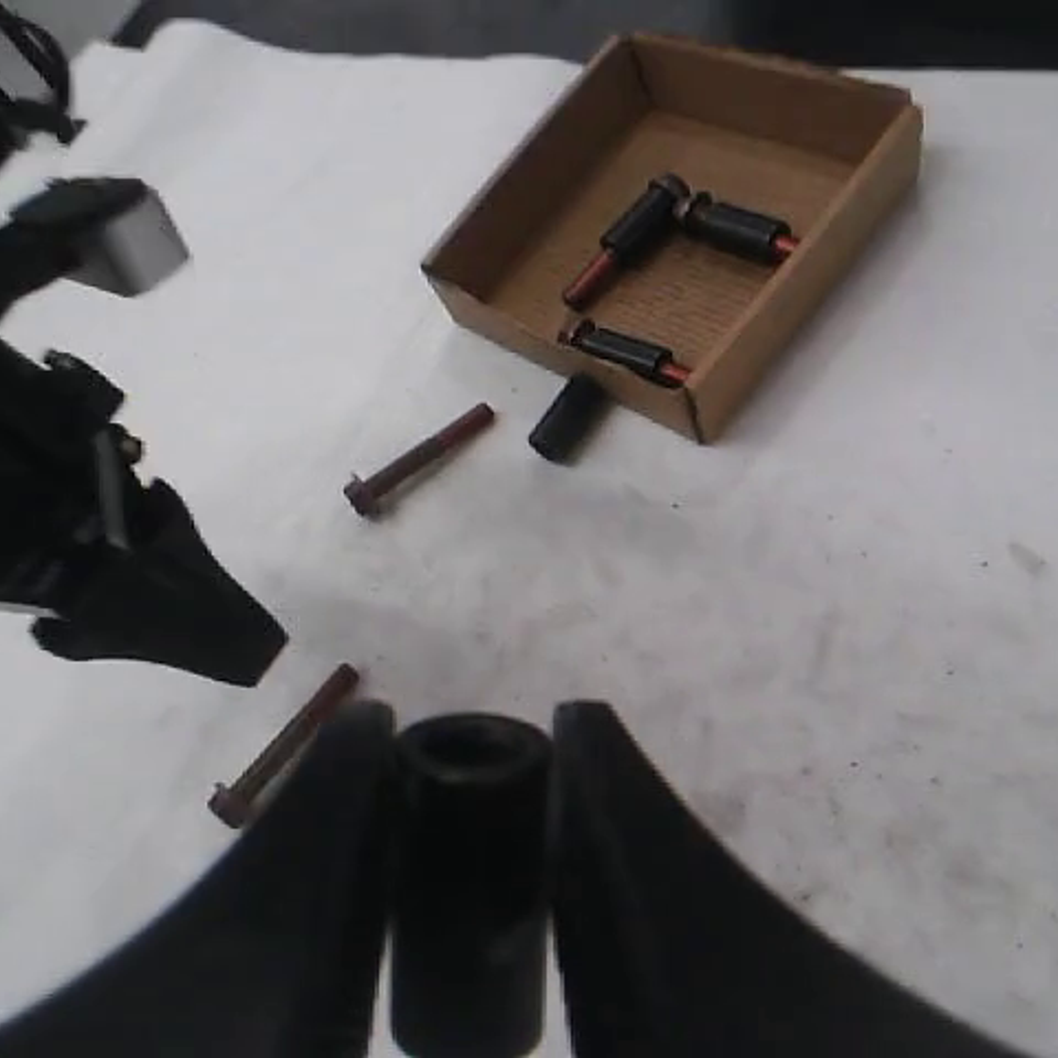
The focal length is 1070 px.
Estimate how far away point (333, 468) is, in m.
0.497
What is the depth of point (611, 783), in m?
0.096
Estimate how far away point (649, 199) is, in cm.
48.4
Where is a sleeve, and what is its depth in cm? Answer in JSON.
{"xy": [470, 880], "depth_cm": 10.5}
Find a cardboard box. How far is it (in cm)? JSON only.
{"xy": [821, 265], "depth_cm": 42.4}
